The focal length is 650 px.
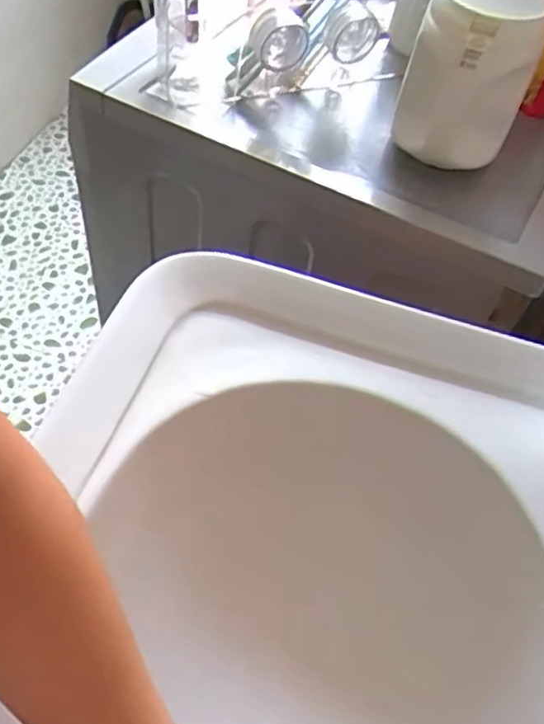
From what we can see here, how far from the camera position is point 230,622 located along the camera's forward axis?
18.77 inches

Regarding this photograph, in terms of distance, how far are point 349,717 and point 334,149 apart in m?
0.583

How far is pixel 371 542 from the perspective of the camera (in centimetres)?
47.0

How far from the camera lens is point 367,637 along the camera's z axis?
0.468 m

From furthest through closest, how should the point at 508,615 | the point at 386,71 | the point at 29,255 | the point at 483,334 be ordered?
the point at 29,255 > the point at 386,71 > the point at 483,334 > the point at 508,615

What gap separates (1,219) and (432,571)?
5.261ft

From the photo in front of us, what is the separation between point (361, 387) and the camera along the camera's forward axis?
19.70 inches

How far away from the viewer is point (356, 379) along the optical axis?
19.83 inches

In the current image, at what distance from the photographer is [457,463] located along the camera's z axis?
465 millimetres

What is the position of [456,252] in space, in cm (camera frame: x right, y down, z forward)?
(18.5, -11.0, 66.6)

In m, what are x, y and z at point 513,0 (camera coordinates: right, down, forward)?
(0.223, -0.336, 0.618)

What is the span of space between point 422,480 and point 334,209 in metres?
0.337

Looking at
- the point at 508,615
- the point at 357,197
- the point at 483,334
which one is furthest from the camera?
the point at 357,197

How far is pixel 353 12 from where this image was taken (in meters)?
0.723

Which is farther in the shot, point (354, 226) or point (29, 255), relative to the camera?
point (29, 255)

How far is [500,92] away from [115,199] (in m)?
0.481

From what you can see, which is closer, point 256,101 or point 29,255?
point 256,101

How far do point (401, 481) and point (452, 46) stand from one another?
0.412 m

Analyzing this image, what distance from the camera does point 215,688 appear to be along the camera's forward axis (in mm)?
461

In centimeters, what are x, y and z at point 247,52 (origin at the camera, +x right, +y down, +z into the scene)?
(-2.9, -35.4, 74.2)

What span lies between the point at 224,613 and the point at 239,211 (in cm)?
45.1

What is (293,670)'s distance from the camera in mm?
467
